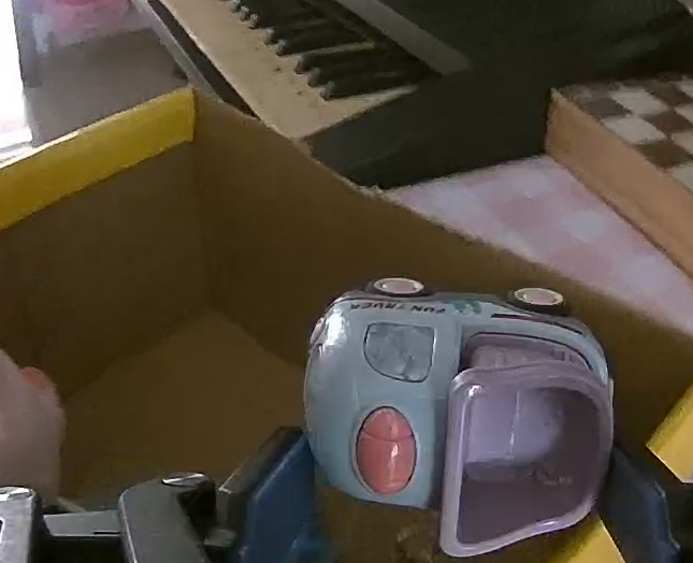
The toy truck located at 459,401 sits 0.115 metres from the camera.
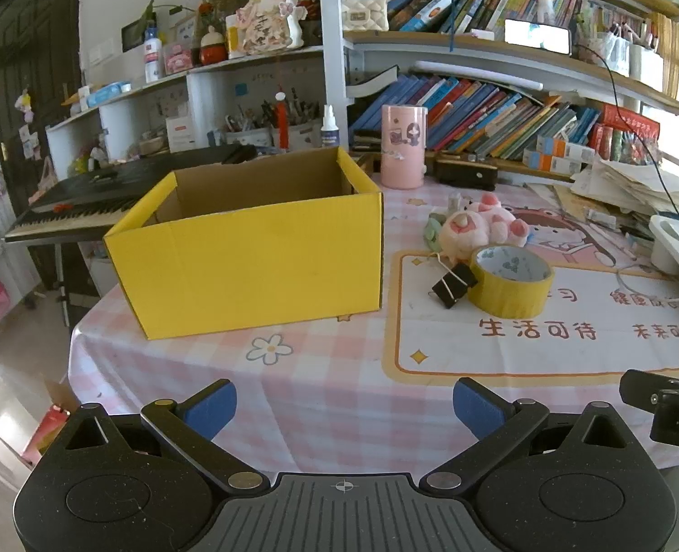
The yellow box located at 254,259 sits 0.271 metres from the camera.
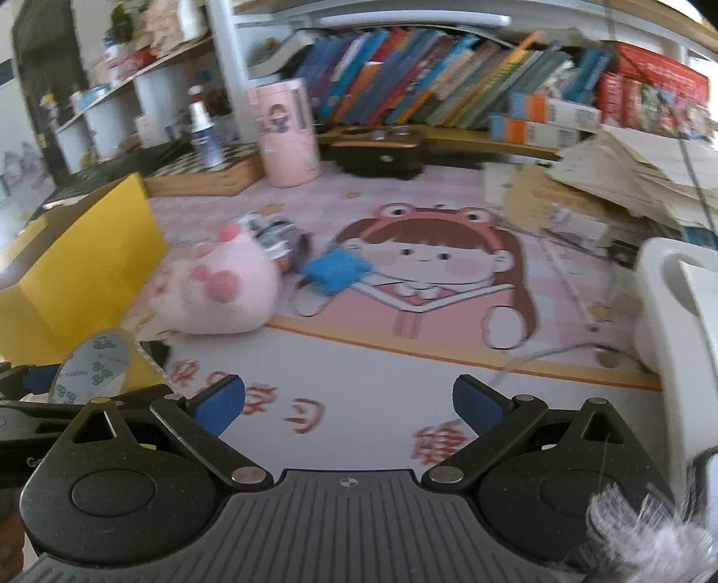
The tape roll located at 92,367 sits 0.183 metres from the camera.
